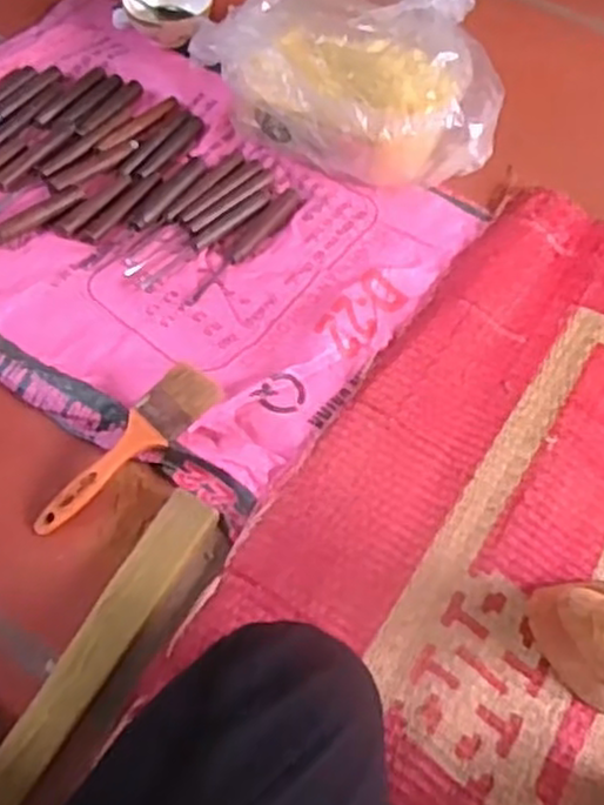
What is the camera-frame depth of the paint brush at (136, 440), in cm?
70.2
